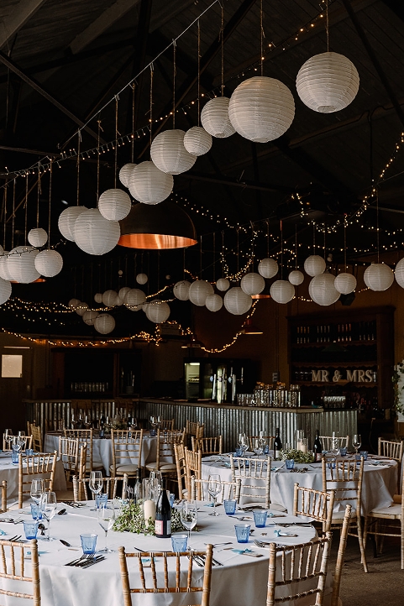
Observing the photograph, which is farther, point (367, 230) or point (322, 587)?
point (367, 230)

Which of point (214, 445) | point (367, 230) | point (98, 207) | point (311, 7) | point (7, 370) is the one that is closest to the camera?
point (98, 207)

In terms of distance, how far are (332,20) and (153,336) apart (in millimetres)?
9099

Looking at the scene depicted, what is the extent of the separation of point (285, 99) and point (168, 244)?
8.42ft

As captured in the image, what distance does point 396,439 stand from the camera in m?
12.6

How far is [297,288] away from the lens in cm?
1656

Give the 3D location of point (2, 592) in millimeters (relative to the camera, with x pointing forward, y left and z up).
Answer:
(3307, 970, -1410)

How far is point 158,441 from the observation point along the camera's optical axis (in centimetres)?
990

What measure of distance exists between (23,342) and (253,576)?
1441 cm

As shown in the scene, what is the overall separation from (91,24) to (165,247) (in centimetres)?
391

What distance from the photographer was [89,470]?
9.25m

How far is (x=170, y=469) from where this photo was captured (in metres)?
9.93

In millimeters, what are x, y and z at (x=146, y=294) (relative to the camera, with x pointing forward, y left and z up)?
(15758, 1277, 201)

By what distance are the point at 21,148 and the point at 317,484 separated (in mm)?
4755

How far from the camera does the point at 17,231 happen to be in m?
10.9

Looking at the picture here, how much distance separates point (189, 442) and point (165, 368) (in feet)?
20.6

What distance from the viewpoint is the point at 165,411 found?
537 inches

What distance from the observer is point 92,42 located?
30.4ft

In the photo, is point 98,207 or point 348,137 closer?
point 98,207

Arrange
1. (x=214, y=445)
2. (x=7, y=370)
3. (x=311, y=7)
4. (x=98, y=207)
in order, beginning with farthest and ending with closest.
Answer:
(x=7, y=370) → (x=214, y=445) → (x=311, y=7) → (x=98, y=207)

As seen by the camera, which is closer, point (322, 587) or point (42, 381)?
point (322, 587)

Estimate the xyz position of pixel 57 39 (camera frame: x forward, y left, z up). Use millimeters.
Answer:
(8520, 1793, 3267)

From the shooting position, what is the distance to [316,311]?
15920mm
